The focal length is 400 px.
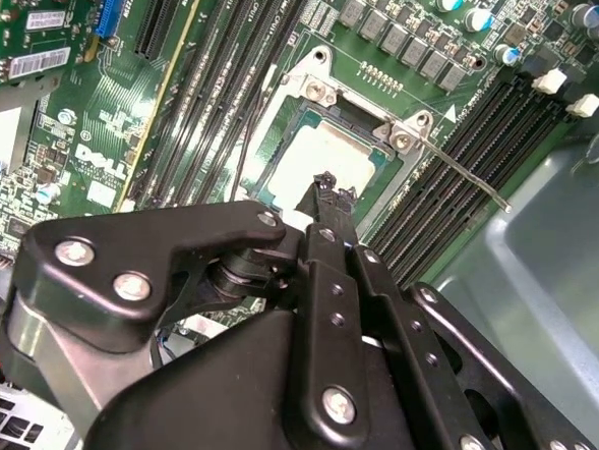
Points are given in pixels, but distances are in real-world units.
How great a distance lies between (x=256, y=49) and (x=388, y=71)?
5.9 cm

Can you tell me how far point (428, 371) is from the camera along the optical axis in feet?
0.27

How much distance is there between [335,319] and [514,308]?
0.414 feet

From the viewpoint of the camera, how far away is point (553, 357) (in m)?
0.15

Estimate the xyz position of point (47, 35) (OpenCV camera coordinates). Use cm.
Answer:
(-8.4, -6.3, 13.1)

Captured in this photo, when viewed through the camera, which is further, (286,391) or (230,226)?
(230,226)

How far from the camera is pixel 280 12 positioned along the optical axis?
0.17 metres

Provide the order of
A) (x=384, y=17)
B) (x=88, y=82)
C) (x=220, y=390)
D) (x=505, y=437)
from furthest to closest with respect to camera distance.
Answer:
(x=88, y=82) → (x=384, y=17) → (x=505, y=437) → (x=220, y=390)

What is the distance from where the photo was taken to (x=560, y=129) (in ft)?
0.62

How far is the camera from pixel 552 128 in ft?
0.60

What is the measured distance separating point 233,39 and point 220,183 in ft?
0.23

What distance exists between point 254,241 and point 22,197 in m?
0.18

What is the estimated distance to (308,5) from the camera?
0.17 m

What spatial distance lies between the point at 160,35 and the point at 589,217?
19.4 cm

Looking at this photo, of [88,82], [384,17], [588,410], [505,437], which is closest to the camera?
[505,437]

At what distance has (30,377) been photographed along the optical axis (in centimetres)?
7.3

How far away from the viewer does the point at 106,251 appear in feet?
0.24

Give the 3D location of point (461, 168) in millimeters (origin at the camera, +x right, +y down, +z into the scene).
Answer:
(72, -25, 179)

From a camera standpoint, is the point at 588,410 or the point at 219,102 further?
the point at 219,102

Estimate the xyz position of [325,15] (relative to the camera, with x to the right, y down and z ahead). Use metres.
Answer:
(0.011, -0.088, 0.168)

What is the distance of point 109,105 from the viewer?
0.619 ft

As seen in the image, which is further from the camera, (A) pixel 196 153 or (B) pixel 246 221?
(A) pixel 196 153

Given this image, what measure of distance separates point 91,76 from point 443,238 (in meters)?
0.19
